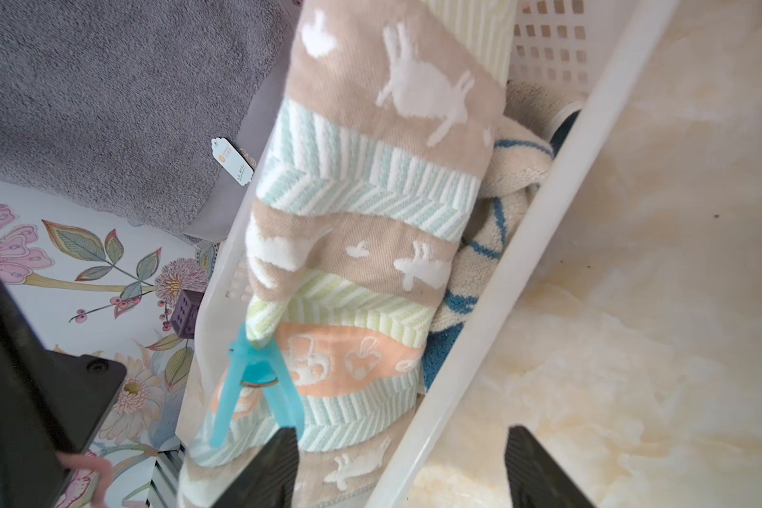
Question: Would you say the white basket @ x=597, y=9 is less than 30 cm from the gripper's fingertips? (yes/no)
Answer: yes

Question: Do I correct left or right to get aligned with the teal clothespin? Answer in a sentence.
Answer: That's left.

Question: What's the approach distance from the fingertips to the teal clothespin? Tell me briefly.
Answer: Estimated 3.6 cm.

